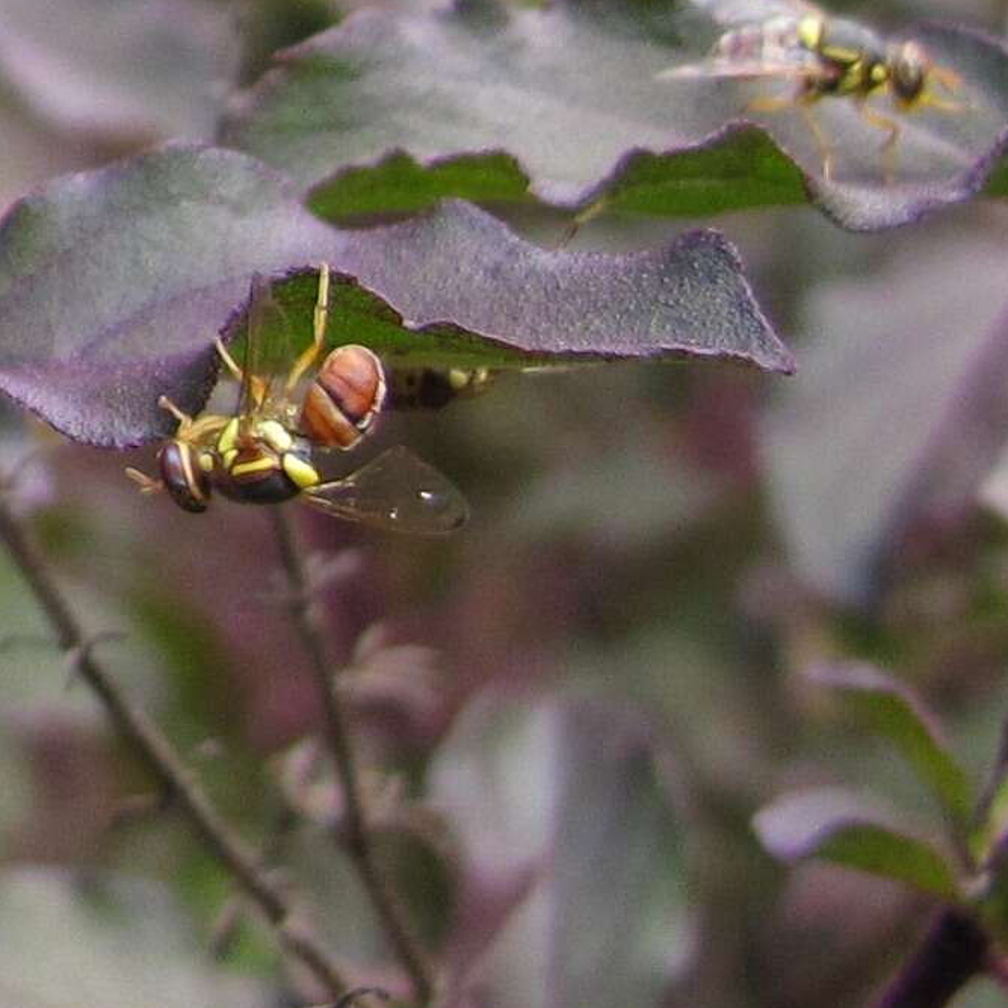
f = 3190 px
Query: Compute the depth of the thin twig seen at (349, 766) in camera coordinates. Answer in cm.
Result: 10.8
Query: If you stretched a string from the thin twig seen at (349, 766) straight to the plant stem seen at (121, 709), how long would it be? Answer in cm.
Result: 0.9
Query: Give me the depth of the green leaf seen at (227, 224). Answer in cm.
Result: 8.3
